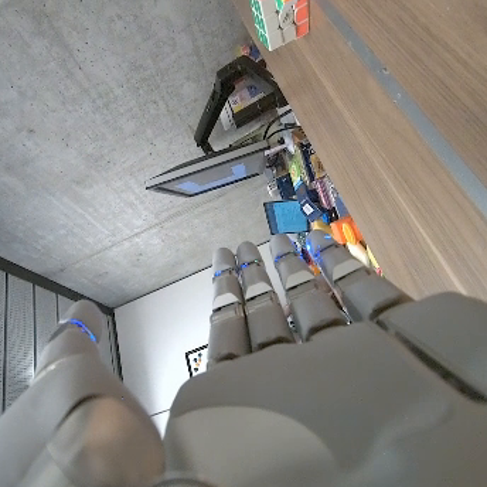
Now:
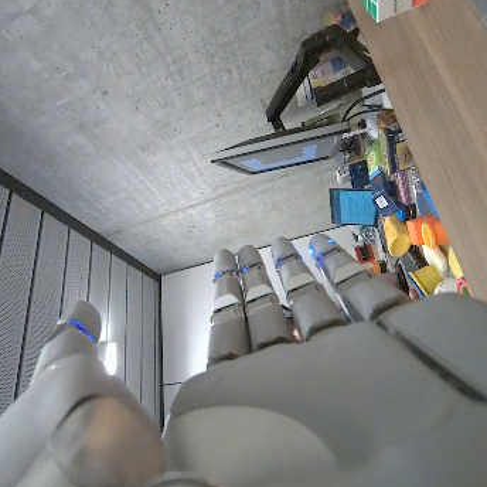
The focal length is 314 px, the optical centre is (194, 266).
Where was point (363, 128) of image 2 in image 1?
[282, 144]
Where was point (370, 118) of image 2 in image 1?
[286, 135]
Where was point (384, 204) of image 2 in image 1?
[310, 211]
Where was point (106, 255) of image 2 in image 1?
[52, 296]
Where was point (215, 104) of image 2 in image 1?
[146, 133]
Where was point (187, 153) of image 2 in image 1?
[124, 183]
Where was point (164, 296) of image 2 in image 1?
[120, 329]
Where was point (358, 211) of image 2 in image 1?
[292, 220]
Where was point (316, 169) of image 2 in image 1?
[249, 185]
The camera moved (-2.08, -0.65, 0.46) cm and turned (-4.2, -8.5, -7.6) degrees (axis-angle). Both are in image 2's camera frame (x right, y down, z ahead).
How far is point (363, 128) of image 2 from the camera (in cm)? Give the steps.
Match in image 1: (282, 144)
Lens distortion: small, but non-square pixels can throw off triangulation
Depth ≈ 93.0 cm
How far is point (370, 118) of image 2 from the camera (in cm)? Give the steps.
Match in image 1: (286, 135)
Lens distortion: small, but non-square pixels can throw off triangulation
Depth ≈ 90.2 cm
